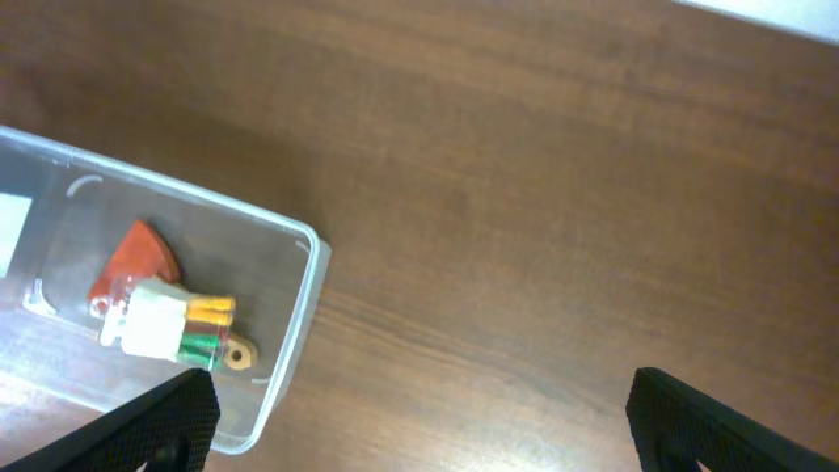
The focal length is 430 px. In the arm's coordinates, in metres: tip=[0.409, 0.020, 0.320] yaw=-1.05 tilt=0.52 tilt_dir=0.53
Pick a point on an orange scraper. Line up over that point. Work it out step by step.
Orange scraper: at (140, 260)
Spot straight below the gripper: (418, 299)
Offset right in the image ≈ -0.276 m
Offset up in the image ≈ 0.037 m
Image right, in the arm's axes = (cos(yaw), sin(yaw)) = (cos(-1.05), sin(-1.05)) = (0.498, -0.867)
Image up, in the arm's axes = (-sin(yaw), cos(yaw)) = (0.867, 0.498)
Move = offset right · image right + offset up · image up = -0.276 · (0.498, -0.867) + 0.037 · (0.867, 0.498) = (-0.105, 0.258) m
New position = tip + move = (0.409, 0.020) + (-0.105, 0.258) = (0.304, 0.278) m
Distance to move = √((-0.105)² + 0.258²) = 0.279 m
Already lined up (within 0.02 m)? 0.279 ≥ 0.02, so no
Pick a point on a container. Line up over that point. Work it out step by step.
Container: at (252, 255)
Spot straight below the gripper: (418, 299)
Offset right in the image ≈ -0.168 m
Offset up in the image ≈ 0.043 m
Image right, in the arm's axes = (cos(yaw), sin(yaw)) = (cos(-1.05), sin(-1.05)) = (0.498, -0.867)
Image up, in the arm's axes = (-sin(yaw), cos(yaw)) = (0.867, 0.498)
Move = offset right · image right + offset up · image up = -0.168 · (0.498, -0.867) + 0.043 · (0.867, 0.498) = (-0.046, 0.167) m
New position = tip + move = (0.409, 0.020) + (-0.046, 0.167) = (0.363, 0.187) m
Distance to move = √((-0.046)² + 0.167²) = 0.173 m
Already lined up (within 0.02 m)? 0.173 ≥ 0.02, so no
